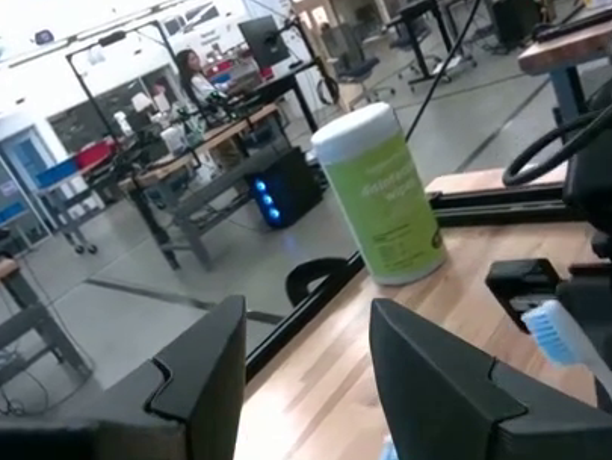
The lateral offset of the toothbrush at column 565, row 332 from the gripper fingertips is 0.134 m right.
The distance from the camera to the toothbrush at column 565, row 332 comes out to 0.241 m.
